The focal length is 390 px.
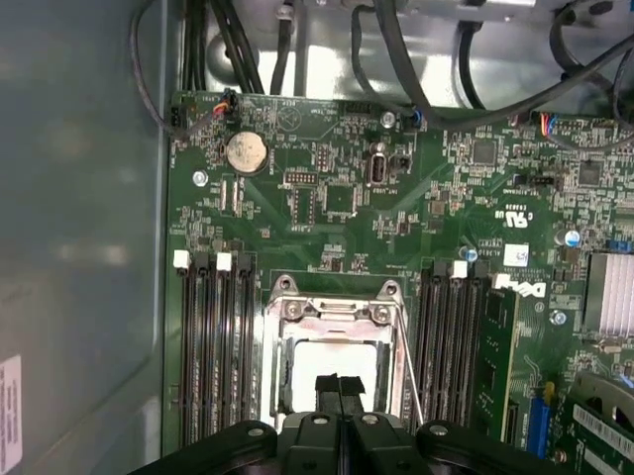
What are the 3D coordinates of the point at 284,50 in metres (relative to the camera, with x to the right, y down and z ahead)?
(-0.018, -0.106, 0.216)

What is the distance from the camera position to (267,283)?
21.1 cm

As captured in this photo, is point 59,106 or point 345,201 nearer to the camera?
point 59,106

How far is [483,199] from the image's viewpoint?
0.691ft

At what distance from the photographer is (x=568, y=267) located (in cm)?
21.5

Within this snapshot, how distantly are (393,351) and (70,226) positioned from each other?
16.2 cm

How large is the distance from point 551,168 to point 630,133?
4.9 cm

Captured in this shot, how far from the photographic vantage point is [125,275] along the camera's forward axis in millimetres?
168

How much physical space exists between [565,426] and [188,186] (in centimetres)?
22.9

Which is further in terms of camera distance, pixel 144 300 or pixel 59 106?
pixel 144 300

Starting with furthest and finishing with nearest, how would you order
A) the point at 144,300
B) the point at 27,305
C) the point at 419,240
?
the point at 419,240
the point at 144,300
the point at 27,305

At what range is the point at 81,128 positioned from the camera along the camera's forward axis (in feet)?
0.423

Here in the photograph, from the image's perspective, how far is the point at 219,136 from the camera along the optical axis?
0.204 metres

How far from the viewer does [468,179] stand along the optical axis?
209 mm

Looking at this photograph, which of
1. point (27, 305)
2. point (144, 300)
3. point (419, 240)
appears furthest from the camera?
point (419, 240)

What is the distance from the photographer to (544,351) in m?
0.218

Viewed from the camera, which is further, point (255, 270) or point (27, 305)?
point (255, 270)

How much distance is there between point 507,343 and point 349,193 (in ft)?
0.352

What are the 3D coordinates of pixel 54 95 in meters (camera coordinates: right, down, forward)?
(-0.077, -0.043, 0.114)

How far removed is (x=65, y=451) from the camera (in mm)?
131

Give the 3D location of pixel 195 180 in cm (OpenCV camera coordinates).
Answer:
(-6.3, -3.2, 20.4)

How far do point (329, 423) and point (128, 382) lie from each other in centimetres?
10.9

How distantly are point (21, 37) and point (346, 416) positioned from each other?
14.1cm
